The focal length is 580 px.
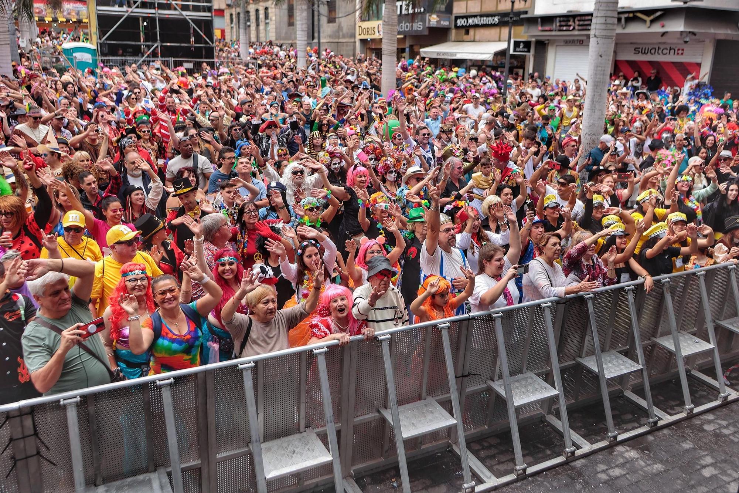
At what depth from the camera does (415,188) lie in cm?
775

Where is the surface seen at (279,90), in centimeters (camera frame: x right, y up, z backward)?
(-263, 456, -1705)

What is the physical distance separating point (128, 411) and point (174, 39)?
2876cm

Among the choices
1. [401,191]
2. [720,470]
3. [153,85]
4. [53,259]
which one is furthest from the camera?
[153,85]

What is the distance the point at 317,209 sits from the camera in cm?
682

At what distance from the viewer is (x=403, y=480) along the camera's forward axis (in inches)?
172

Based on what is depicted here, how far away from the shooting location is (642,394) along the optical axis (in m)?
6.07

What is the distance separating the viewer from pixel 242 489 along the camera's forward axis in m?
4.17

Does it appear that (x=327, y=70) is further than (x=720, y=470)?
Yes

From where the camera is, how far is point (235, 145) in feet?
34.1

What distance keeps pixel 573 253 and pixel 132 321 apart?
400cm

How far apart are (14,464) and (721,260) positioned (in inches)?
273

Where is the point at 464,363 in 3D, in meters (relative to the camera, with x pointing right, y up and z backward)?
(0.79, -0.98, -4.88)

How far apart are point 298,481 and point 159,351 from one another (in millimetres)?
1421

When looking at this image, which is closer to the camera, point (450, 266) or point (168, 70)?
point (450, 266)

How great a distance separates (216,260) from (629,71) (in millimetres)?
29468

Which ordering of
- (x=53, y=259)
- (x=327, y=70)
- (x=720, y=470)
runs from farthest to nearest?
1. (x=327, y=70)
2. (x=720, y=470)
3. (x=53, y=259)

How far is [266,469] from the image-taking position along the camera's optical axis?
158 inches

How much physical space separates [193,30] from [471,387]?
2814 centimetres

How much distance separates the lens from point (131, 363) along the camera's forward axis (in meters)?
4.14

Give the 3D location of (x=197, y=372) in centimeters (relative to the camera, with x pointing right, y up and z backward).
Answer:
(-111, -81, -379)

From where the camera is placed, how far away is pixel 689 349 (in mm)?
5980

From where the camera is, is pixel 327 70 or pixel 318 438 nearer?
pixel 318 438
